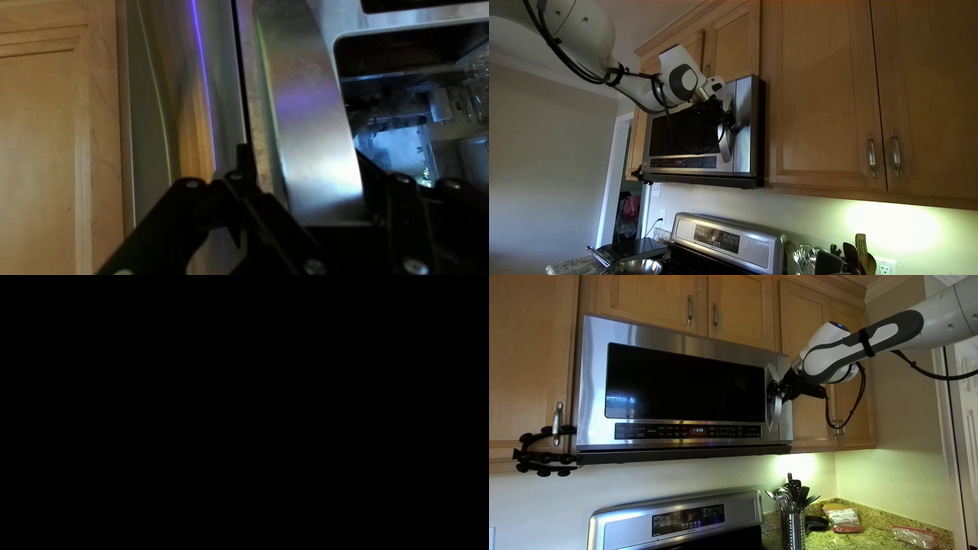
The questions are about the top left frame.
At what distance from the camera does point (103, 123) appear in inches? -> 10.3 inches.
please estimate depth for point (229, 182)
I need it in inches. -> 4.8 inches.
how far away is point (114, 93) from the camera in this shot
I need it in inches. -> 10.5 inches.
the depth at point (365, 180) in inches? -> 5.2 inches.
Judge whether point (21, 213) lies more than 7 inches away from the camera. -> Yes.
